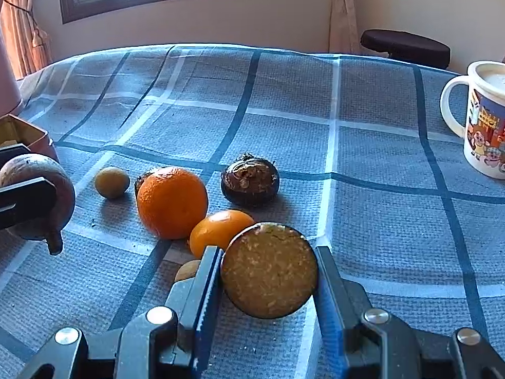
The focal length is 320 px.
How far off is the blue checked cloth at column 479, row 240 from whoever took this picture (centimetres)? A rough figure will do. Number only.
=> 20
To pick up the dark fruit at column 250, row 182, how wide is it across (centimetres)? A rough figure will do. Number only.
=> 4
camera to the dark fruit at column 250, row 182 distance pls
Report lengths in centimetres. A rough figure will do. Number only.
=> 23
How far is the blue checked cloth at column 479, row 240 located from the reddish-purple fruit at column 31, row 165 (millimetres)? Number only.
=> 296
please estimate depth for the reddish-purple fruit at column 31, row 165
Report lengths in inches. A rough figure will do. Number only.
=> 5
